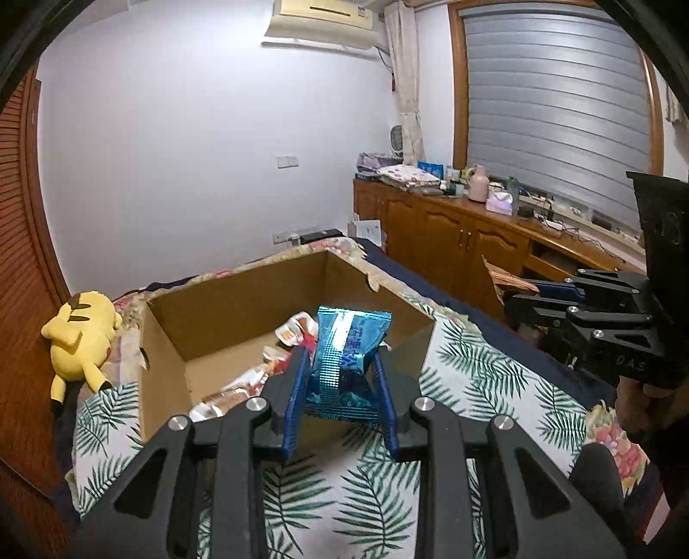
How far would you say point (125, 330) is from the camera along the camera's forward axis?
2.485 feet

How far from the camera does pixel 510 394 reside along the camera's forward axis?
0.31m

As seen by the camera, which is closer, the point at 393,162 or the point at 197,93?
the point at 197,93

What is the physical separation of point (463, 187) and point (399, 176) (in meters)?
0.45

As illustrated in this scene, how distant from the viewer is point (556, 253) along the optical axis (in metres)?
1.02

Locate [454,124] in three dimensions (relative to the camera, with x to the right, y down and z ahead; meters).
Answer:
(0.830, -1.197, 1.564)

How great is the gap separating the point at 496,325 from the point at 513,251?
539 millimetres

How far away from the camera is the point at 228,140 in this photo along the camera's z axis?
1.53m

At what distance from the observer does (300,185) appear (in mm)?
1980

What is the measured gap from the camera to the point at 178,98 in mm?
1171

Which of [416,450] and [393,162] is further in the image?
[393,162]

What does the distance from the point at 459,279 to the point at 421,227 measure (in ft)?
1.42

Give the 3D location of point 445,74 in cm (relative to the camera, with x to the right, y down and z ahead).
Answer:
(78.3, -160.1, 140.6)

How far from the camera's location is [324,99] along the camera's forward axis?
5.617 feet

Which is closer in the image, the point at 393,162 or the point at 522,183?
the point at 522,183

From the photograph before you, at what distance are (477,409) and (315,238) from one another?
77.26 inches

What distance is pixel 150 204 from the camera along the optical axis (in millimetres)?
1412

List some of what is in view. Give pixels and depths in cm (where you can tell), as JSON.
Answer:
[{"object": "yellow plush toy", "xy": [79, 340]}, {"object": "blue packet", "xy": [348, 348], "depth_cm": 11.5}]
